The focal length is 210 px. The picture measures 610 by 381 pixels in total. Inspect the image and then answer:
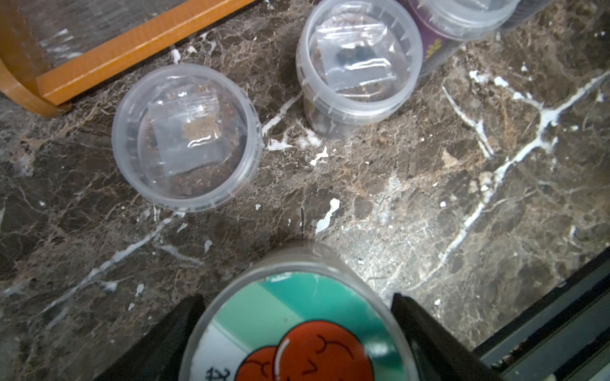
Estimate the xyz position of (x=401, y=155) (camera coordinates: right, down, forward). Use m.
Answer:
(0.084, -0.023, 0.178)

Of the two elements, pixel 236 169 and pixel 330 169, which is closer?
pixel 236 169

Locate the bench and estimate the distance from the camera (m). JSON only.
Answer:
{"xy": [396, 197], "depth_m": 0.173}

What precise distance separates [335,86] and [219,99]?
6.1cm

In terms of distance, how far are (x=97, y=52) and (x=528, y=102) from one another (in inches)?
13.74

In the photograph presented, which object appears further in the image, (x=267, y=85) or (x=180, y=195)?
(x=267, y=85)

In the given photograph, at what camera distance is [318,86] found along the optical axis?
0.365 ft

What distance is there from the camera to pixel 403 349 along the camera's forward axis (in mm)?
72

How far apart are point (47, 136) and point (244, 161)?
0.174 meters

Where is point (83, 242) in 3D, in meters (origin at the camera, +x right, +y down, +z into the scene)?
(-0.157, 0.039, 0.154)

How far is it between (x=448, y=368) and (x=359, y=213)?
0.362 ft

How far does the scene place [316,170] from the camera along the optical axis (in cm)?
17.2

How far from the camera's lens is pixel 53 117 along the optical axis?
0.496 ft

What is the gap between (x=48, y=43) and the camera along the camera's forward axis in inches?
6.60

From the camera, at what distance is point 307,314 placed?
0.073m

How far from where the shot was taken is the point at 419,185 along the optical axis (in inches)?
6.92

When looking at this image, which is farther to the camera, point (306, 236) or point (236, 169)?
point (306, 236)

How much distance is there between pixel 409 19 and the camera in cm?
11.7
